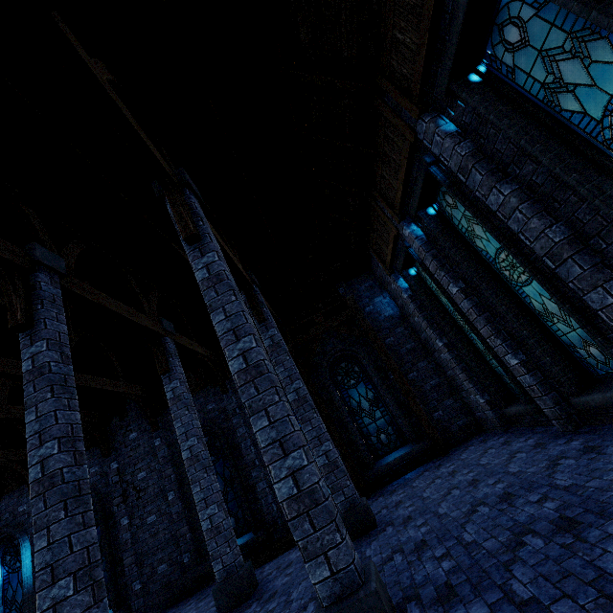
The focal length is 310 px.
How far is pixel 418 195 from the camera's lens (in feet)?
22.7

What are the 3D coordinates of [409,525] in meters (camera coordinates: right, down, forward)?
(1.90, 4.04, 5.66)

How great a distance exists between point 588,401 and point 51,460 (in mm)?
8277

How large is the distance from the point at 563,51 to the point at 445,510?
268 inches

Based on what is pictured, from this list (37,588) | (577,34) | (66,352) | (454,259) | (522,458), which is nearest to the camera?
(577,34)

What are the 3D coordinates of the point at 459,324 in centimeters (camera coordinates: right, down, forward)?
(450, 52, 903)

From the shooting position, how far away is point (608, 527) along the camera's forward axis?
2936 mm

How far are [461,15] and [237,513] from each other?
13642 mm

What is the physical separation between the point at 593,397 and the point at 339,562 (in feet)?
16.0

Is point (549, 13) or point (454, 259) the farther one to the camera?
point (454, 259)

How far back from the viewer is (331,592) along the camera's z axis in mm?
3119

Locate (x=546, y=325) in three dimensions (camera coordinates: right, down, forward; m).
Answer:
(4.54, 0.35, 5.80)

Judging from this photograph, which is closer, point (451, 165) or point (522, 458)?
point (451, 165)

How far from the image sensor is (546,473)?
4.72 metres

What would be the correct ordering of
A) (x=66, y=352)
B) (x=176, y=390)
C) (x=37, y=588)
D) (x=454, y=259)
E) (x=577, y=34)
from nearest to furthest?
(x=577, y=34) < (x=37, y=588) < (x=66, y=352) < (x=454, y=259) < (x=176, y=390)

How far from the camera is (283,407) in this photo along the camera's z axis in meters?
3.94

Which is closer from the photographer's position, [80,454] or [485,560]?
[485,560]

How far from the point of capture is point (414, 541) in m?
4.89

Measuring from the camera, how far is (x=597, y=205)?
358 cm

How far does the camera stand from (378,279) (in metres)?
12.6

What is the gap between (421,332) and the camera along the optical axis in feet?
36.1

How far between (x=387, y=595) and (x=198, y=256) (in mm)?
5072

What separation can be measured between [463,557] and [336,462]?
3.64 m
